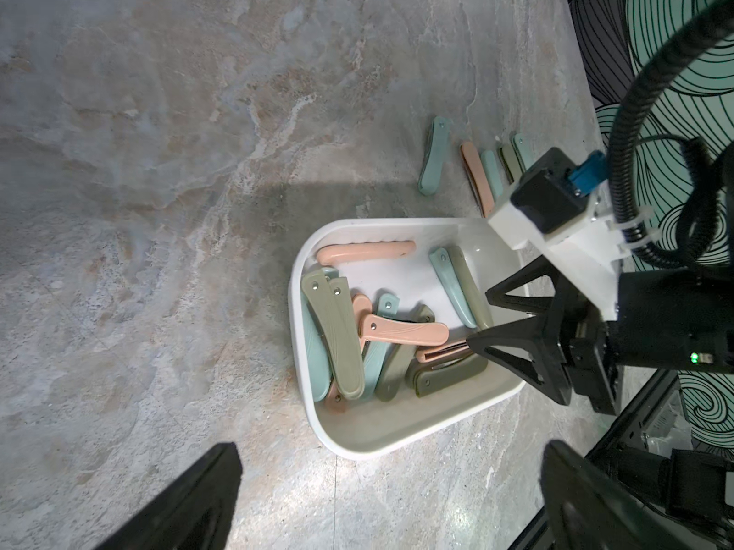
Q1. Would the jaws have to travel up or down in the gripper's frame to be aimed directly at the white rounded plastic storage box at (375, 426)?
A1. Down

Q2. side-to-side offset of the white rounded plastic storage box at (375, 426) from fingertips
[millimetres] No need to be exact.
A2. Left by 9 mm

